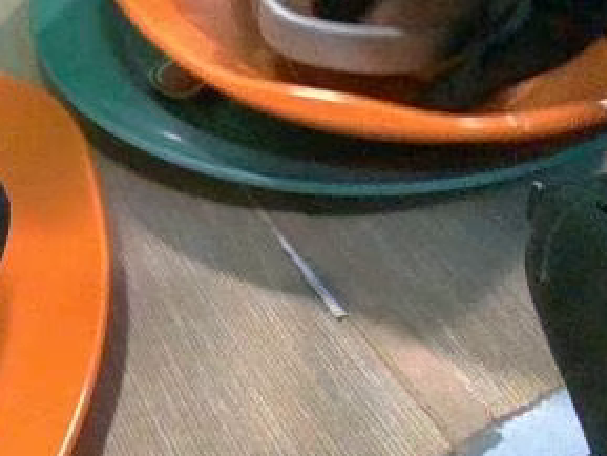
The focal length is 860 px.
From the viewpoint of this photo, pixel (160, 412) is 21.7 cm away.
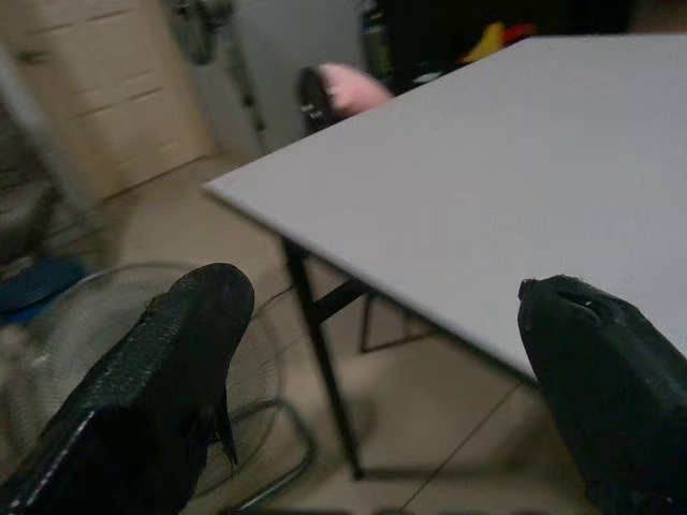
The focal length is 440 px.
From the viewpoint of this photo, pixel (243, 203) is 48.2 cm away.
